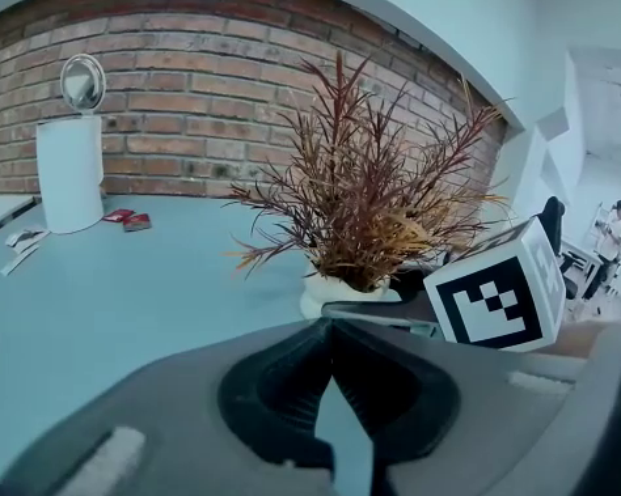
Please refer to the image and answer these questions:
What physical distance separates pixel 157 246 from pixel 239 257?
5.90 inches

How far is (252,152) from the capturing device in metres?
0.521

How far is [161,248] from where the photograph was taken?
30.7 centimetres

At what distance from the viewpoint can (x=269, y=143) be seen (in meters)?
0.522

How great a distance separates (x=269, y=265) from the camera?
1.086 feet

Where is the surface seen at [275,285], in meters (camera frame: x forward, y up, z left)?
(0.289, -0.056, 0.051)

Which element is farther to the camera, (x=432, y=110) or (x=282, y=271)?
(x=432, y=110)

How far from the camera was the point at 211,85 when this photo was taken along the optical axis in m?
0.394

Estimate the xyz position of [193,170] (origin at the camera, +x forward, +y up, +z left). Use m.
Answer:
(0.497, 0.212, 0.338)

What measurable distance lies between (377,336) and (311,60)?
66.7cm

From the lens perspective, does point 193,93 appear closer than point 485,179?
Yes

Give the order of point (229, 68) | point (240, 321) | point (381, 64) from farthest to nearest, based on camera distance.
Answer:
1. point (381, 64)
2. point (229, 68)
3. point (240, 321)

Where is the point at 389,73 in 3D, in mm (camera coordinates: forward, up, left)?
(489, 590, -263)

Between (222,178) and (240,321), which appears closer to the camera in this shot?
(240,321)

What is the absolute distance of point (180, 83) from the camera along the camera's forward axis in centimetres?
36.4

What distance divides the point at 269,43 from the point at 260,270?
0.586m

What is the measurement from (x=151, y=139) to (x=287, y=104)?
15.56 inches

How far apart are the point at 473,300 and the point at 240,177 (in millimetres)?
596

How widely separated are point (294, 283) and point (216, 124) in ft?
1.554

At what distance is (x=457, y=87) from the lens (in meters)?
0.562

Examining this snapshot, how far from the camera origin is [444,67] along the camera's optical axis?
50.3cm

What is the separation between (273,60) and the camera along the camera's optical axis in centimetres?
39.9

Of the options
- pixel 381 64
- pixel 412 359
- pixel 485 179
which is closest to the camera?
pixel 412 359
